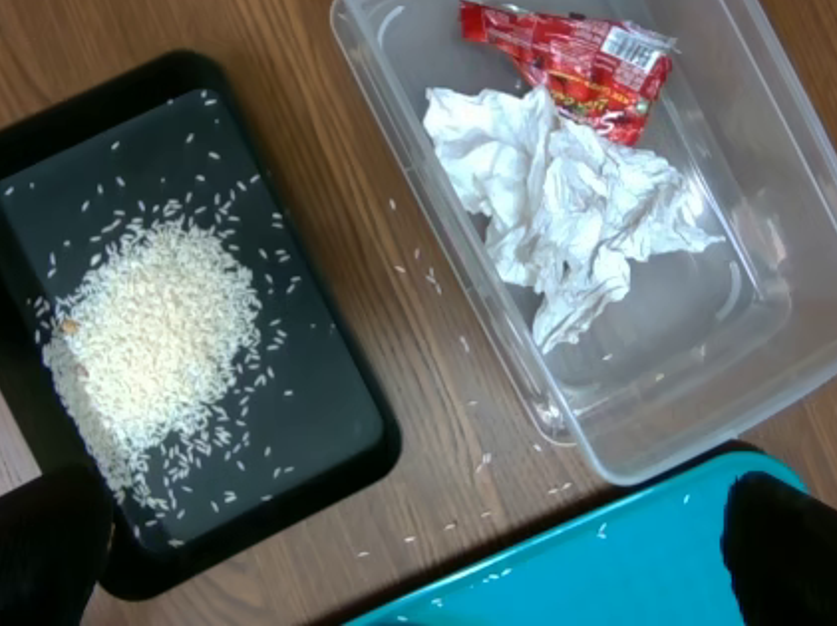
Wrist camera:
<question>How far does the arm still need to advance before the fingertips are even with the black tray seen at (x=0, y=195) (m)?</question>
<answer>0.297 meters</answer>
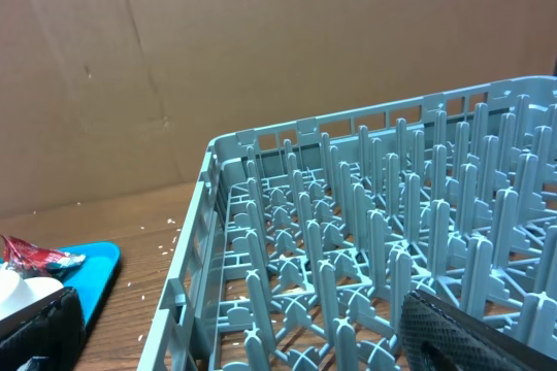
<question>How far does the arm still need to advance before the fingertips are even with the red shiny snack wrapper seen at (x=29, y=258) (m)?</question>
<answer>0.279 meters</answer>
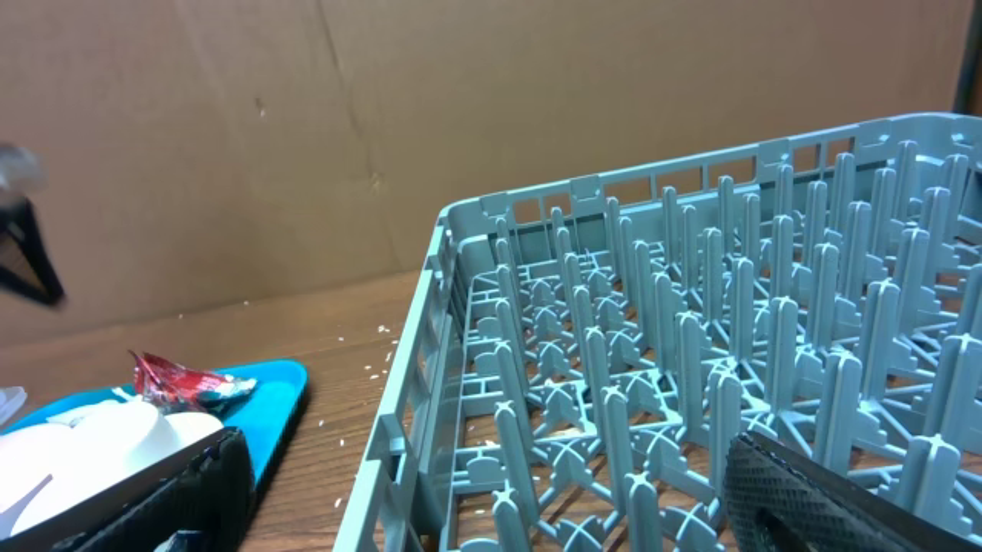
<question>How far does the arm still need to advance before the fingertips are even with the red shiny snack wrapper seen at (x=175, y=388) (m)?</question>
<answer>0.278 meters</answer>
